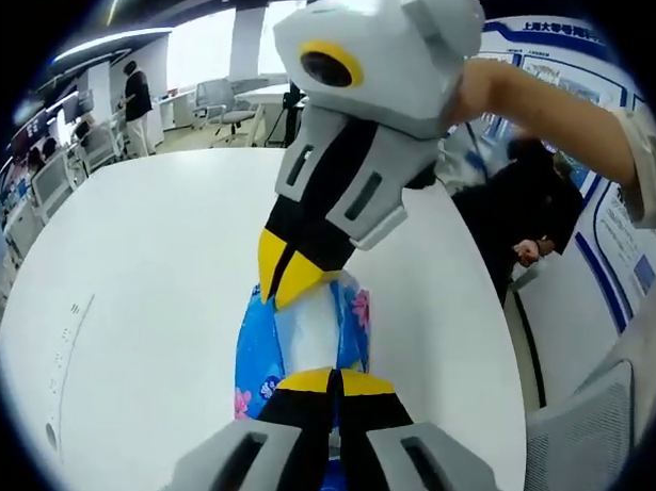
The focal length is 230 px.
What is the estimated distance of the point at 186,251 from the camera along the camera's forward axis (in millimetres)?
241

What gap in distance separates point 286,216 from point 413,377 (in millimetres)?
172

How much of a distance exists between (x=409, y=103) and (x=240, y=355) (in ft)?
0.528

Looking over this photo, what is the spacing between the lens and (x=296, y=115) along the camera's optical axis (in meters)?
0.629

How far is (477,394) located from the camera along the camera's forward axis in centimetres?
14.9

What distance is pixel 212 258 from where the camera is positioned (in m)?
0.239

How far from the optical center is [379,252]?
0.902 feet

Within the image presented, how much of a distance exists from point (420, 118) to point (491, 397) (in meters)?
0.254

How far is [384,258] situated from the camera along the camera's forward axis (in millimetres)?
269

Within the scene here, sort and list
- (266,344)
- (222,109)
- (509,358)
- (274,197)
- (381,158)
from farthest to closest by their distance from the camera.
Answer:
(222,109), (274,197), (509,358), (266,344), (381,158)

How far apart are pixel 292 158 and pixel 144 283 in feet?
0.761

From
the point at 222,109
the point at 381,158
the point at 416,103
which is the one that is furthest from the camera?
the point at 222,109

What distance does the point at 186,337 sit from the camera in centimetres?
16.8

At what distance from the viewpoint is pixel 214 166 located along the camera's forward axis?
408 millimetres

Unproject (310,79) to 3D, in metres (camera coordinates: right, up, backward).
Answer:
(-0.008, 0.074, -0.079)

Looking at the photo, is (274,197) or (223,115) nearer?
(274,197)

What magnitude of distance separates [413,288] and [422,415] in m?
0.142

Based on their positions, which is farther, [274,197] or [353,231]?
[274,197]

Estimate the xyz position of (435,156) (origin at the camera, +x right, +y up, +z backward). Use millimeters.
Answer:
(48, 42, -89)

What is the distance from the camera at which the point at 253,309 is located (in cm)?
13.6

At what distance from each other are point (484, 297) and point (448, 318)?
8.1cm

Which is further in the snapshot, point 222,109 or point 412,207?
point 222,109

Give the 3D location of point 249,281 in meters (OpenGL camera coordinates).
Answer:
(-0.083, -0.037, -0.223)
